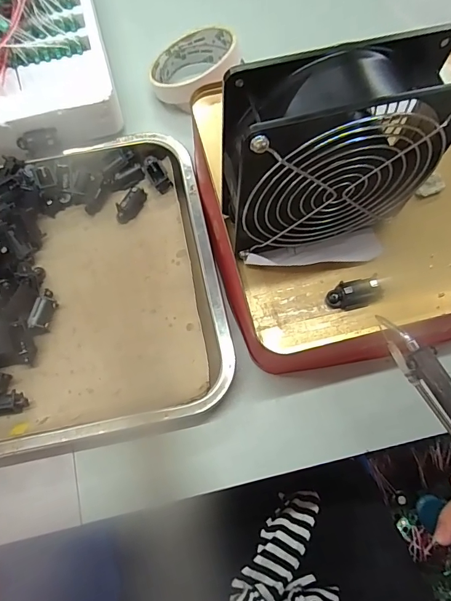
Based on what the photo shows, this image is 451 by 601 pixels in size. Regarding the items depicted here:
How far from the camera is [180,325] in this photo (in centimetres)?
33.5

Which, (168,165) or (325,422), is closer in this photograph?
(325,422)

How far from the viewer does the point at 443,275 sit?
285 mm

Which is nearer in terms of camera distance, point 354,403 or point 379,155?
point 379,155

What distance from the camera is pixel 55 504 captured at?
288 millimetres

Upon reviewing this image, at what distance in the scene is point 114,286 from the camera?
13.75 inches

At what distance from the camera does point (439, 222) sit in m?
0.304

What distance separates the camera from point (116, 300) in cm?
34.5

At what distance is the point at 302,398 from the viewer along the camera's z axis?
1.073 feet

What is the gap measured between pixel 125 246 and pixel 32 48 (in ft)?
0.731

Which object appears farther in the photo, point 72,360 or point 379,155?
point 72,360

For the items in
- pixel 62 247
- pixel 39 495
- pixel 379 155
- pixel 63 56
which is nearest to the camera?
pixel 379 155

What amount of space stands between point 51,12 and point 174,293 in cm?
31.4

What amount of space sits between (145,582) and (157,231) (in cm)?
36.3

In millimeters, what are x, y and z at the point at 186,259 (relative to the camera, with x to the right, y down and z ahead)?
(-34, -34, 356)

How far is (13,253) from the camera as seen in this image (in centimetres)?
34.2

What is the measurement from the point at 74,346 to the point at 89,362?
1.9 cm

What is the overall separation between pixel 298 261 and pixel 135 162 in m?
0.193

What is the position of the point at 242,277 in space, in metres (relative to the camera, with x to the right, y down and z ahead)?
(0.012, -0.015, 0.286)

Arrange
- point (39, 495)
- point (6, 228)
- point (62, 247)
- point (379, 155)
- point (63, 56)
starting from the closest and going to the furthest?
point (379, 155) < point (39, 495) < point (6, 228) < point (62, 247) < point (63, 56)

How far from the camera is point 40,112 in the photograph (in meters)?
0.364

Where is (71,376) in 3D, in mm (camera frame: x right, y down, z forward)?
(-125, 63, 321)

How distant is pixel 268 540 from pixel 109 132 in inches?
17.02
